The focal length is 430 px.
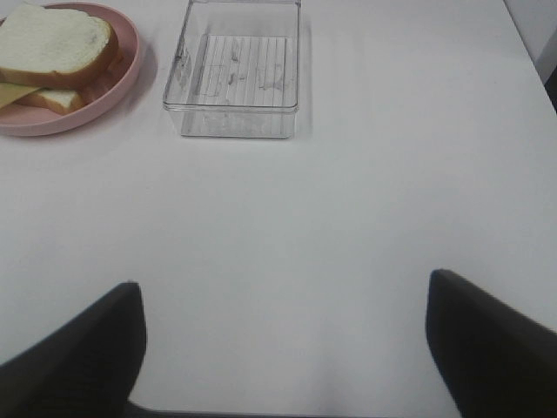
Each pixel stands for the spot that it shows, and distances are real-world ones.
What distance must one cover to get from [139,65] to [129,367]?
44.4 cm

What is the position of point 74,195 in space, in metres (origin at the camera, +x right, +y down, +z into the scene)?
(-0.195, 0.003, 0.419)

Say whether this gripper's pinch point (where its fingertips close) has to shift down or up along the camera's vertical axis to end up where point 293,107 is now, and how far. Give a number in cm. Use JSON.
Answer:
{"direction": "up", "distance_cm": 11.4}

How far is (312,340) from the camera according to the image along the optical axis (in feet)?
1.11

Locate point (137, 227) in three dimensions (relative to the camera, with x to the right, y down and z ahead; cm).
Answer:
(-12.8, 3.2, 39.7)

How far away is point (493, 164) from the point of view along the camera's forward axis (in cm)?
43.5

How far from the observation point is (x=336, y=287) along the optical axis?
0.36 metres

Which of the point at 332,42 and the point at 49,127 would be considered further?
the point at 332,42

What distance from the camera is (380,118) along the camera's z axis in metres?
0.47

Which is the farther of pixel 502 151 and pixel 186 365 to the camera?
pixel 502 151

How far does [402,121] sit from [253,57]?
195 mm

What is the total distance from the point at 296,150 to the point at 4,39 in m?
0.33

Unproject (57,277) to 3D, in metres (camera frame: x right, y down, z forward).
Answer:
(-0.187, 0.071, 0.371)

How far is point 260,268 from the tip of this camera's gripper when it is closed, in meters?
0.25

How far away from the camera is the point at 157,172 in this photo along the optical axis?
17.07 inches

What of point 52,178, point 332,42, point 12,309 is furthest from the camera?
point 332,42

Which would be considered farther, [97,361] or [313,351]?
[313,351]

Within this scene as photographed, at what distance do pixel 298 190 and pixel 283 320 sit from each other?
128 millimetres

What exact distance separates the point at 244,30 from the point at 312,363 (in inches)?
16.11

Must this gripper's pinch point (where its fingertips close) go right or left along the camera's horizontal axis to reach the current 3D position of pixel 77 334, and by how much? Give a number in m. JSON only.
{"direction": "left", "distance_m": 0.041}

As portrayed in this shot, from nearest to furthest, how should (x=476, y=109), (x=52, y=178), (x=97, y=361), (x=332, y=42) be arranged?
(x=97, y=361) → (x=52, y=178) → (x=476, y=109) → (x=332, y=42)

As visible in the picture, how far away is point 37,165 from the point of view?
441 mm

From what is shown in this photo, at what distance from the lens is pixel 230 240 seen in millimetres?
389

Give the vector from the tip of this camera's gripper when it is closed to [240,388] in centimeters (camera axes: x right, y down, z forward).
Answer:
(-2.8, 11.1, 19.8)

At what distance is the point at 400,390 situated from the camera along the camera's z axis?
0.32 meters

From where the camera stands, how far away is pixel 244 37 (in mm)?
554

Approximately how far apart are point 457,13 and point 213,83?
1.102 ft
